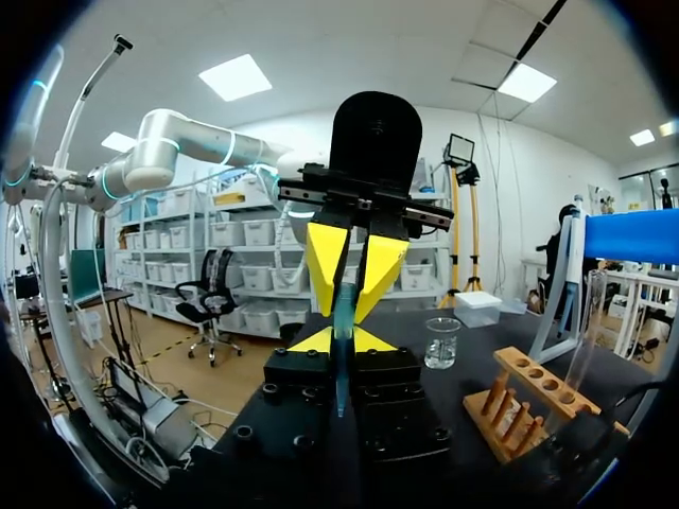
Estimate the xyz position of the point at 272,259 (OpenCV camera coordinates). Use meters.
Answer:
(-0.799, 0.127, 2.399)

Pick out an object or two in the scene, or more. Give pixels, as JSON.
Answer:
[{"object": "thin test tube", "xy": [340, 319]}]

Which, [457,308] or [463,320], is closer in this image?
[463,320]

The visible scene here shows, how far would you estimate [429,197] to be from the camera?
5.791ft

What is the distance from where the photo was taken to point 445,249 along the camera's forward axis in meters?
2.129

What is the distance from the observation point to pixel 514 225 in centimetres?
215.6

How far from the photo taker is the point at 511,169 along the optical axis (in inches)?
84.30

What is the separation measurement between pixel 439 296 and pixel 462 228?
789 mm

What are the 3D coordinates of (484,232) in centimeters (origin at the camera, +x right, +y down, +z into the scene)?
(159.0, -17.1, 218.2)

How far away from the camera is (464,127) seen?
219.0 cm

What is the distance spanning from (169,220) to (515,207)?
4.503 meters

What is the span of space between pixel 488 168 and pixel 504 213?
581 mm

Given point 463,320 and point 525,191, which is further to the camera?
point 525,191

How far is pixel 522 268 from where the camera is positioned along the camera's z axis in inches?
84.03

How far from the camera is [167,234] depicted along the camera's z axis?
2117 mm

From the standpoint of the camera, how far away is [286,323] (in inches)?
73.26

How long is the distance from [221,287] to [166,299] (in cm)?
137.0

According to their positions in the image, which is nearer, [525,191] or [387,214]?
[387,214]
